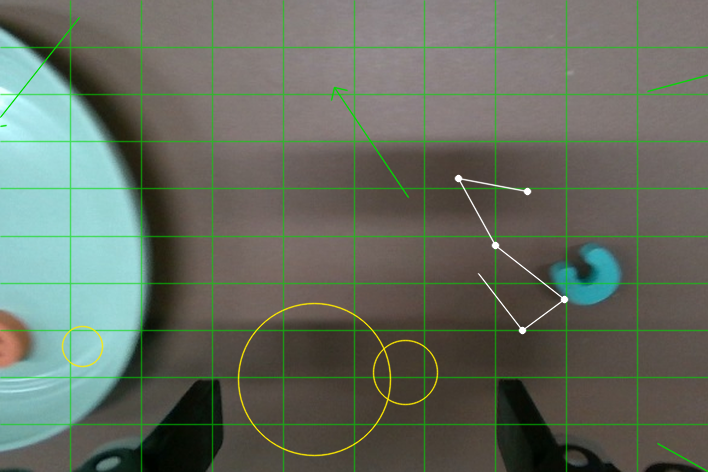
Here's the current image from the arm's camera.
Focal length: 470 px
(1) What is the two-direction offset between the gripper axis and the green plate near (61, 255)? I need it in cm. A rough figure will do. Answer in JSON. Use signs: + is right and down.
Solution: {"right_cm": -14, "down_cm": -4}
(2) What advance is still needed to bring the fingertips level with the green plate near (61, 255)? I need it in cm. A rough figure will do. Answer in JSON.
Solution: {"result_cm": 5}
